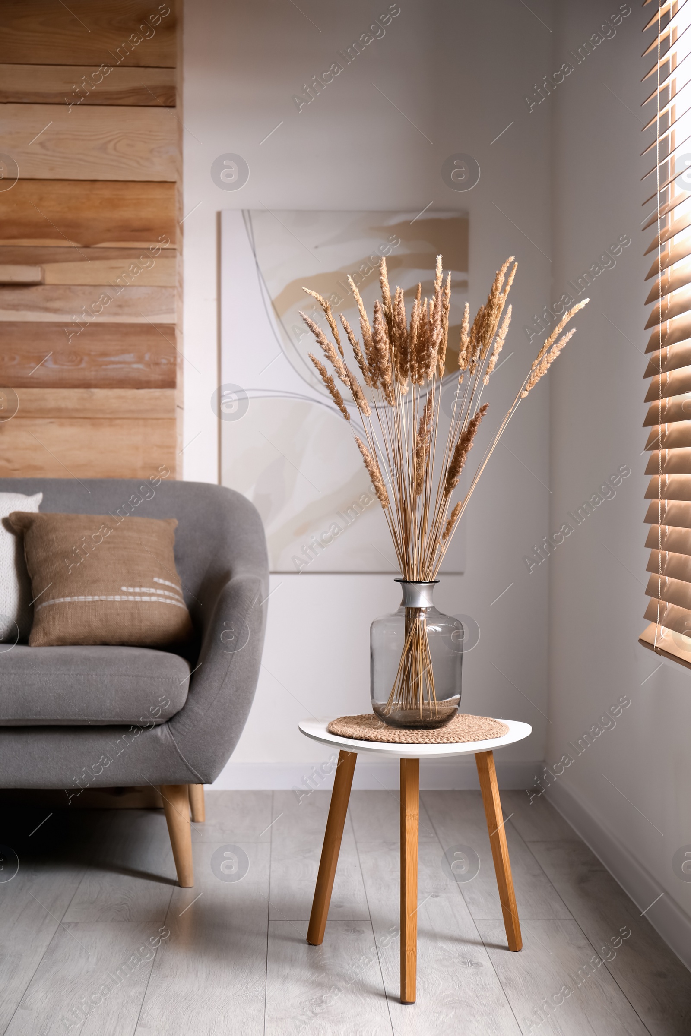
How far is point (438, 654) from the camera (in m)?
1.500
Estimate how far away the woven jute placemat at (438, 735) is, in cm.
151.4
